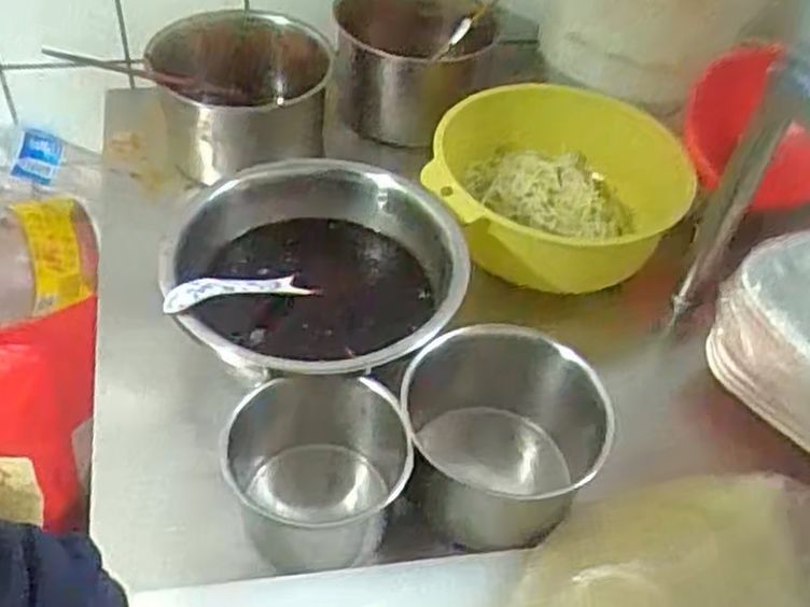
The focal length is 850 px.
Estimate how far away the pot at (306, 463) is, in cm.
66.4
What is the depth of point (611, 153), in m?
0.87
